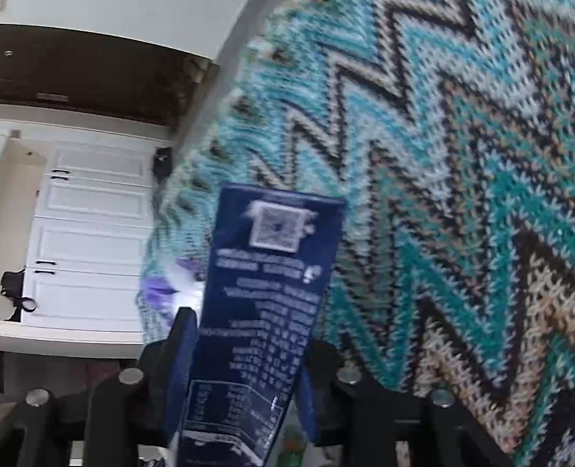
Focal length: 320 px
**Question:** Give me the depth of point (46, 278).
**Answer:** Somewhere near 4.6 ft.

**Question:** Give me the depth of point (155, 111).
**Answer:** Somewhere near 7.3 ft.

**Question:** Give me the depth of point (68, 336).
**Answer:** Somewhere near 4.4 ft.

